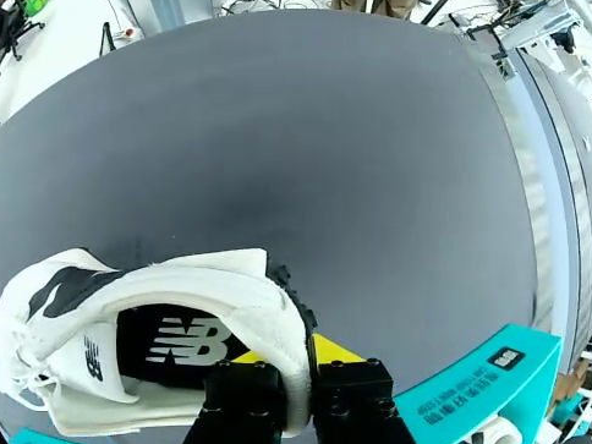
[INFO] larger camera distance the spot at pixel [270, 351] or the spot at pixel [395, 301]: the spot at pixel [395, 301]
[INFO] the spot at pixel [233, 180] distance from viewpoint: 0.299 m
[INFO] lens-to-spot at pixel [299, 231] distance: 0.305 m
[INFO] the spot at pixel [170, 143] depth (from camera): 0.291 m
